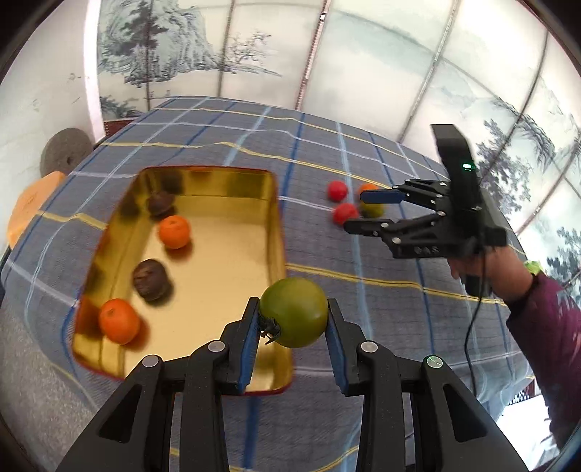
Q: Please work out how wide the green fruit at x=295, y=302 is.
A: 0.027 m
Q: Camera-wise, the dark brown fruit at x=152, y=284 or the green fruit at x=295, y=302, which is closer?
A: the green fruit
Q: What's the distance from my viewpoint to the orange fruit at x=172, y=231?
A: 0.205 m
